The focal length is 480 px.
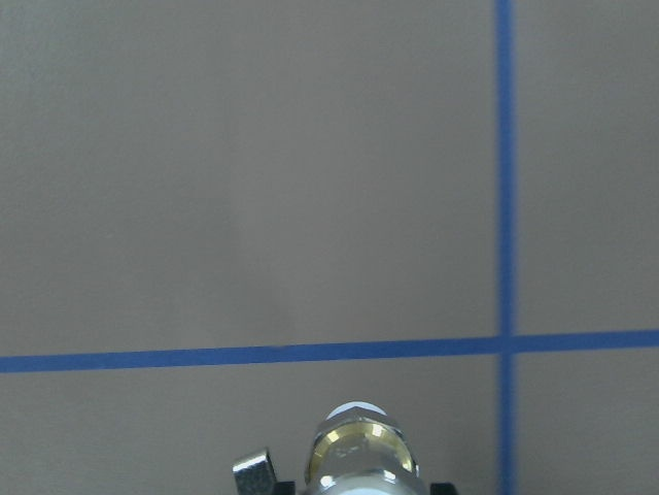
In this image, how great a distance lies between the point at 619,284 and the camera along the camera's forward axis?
0.284 m

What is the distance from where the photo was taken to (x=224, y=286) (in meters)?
0.292

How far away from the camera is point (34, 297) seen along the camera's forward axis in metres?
0.296

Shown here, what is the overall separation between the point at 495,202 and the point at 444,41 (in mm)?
100

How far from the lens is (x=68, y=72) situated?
0.292 metres

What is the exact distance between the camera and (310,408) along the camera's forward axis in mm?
293

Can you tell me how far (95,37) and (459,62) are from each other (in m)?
0.221

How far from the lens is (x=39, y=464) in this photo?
30.0 cm

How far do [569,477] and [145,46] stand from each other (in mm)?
367

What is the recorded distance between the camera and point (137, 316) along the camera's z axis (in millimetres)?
294

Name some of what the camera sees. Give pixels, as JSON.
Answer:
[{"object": "valve", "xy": [354, 453]}]

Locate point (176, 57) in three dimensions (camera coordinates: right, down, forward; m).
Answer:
(-0.093, -0.116, 0.289)

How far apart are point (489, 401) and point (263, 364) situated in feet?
0.456

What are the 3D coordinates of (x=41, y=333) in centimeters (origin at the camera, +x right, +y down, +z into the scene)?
(-17.9, 5.2, 29.7)

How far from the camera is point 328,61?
28.6 centimetres
